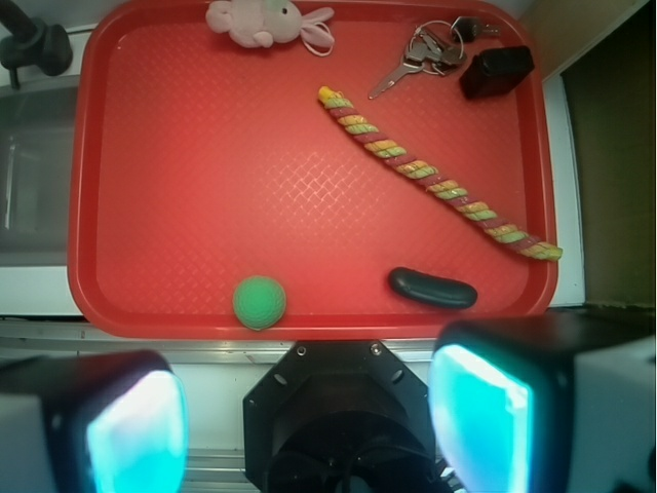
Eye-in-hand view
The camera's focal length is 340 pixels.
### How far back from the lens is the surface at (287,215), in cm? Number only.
28.2

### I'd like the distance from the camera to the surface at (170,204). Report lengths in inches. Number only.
11.0

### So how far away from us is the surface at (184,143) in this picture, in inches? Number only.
11.2

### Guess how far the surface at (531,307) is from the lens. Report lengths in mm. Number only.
270

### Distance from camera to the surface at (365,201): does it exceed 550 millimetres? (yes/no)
no

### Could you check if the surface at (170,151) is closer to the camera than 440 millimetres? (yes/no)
yes

